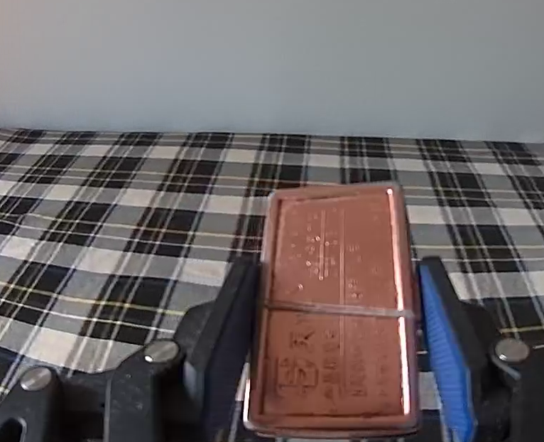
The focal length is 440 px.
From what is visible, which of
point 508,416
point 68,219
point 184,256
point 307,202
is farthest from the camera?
point 68,219

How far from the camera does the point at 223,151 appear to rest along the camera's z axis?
364mm

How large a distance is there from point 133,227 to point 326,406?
218 mm

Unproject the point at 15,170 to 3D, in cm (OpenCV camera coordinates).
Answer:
(-23.6, -3.6, 34.5)

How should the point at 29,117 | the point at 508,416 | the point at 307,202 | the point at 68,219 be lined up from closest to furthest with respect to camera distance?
the point at 508,416 → the point at 307,202 → the point at 68,219 → the point at 29,117

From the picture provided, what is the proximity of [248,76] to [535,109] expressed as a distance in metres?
0.274

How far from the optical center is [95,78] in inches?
15.02

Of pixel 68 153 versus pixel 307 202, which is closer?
pixel 307 202

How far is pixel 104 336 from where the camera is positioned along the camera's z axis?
20.6cm

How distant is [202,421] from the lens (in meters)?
0.073

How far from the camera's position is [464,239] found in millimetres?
260

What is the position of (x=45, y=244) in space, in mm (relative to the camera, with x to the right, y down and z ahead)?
(-154, 20, 265)

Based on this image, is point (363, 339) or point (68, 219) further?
point (68, 219)

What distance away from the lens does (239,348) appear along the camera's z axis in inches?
3.89

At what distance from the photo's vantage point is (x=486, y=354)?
0.246 feet

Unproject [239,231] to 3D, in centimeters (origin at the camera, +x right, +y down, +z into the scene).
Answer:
(-2.1, 0.7, 27.7)

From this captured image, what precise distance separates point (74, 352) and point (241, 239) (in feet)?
0.404

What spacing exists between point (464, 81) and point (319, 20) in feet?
0.463

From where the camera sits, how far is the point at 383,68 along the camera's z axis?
13.69 inches

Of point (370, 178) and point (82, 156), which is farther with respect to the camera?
point (82, 156)

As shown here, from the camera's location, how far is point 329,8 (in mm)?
324

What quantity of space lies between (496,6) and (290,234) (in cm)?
31.5

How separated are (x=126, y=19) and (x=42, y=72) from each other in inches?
4.55
